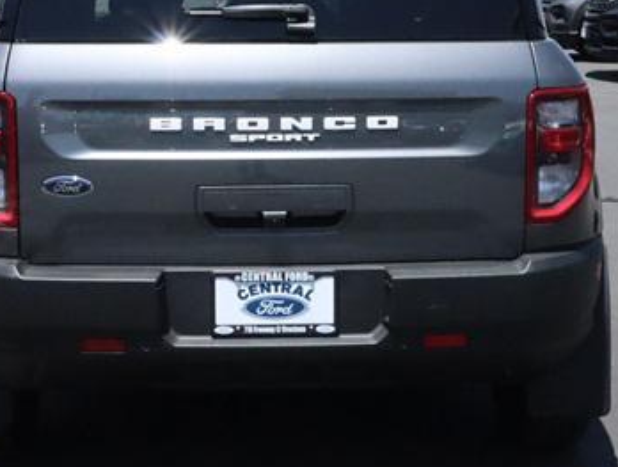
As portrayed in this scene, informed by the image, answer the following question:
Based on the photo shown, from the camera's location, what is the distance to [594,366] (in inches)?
172

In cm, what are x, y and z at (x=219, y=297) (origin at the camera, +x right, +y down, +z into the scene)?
(-23, 17, 396)

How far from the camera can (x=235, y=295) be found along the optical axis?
396cm

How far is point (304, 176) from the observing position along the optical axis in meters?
3.91

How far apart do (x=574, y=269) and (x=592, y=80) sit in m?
14.1

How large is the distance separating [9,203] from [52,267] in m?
0.20

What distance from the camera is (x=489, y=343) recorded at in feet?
13.3

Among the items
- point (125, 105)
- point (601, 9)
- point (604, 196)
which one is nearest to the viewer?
point (125, 105)

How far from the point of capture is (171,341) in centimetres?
397

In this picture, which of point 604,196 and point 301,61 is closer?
point 301,61

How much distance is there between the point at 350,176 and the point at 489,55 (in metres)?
0.50

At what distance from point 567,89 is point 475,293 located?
604mm

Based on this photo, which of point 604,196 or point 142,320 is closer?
point 142,320

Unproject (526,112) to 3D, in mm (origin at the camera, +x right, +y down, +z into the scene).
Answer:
(574, -318, 3954)

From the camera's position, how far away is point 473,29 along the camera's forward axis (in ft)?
13.3

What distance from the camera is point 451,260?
399cm

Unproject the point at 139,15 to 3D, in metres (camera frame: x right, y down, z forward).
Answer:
(-0.45, -0.58, 4.01)

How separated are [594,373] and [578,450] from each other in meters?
0.58

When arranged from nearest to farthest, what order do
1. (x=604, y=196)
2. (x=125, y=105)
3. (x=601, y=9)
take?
1. (x=125, y=105)
2. (x=604, y=196)
3. (x=601, y=9)

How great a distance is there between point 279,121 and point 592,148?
0.88 meters

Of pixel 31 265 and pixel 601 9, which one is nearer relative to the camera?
pixel 31 265

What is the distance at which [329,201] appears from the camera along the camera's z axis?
3926 millimetres

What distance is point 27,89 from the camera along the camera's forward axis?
3.90m
